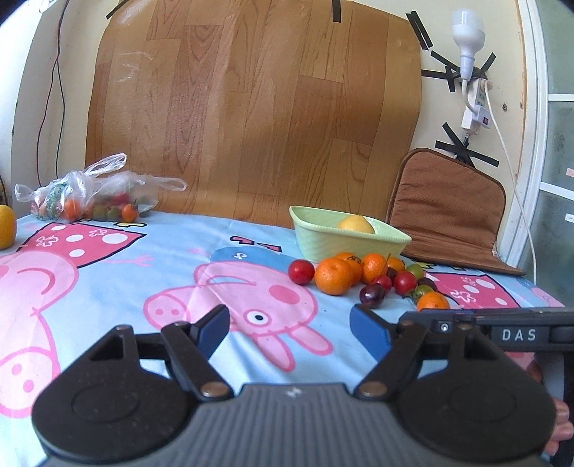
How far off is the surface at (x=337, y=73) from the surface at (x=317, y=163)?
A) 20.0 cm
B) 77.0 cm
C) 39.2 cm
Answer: A) 20.0 cm
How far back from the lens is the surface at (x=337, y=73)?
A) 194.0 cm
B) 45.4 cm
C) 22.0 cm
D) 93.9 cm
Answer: B) 45.4 cm
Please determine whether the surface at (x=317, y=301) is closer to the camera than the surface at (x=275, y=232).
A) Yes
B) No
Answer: A) Yes
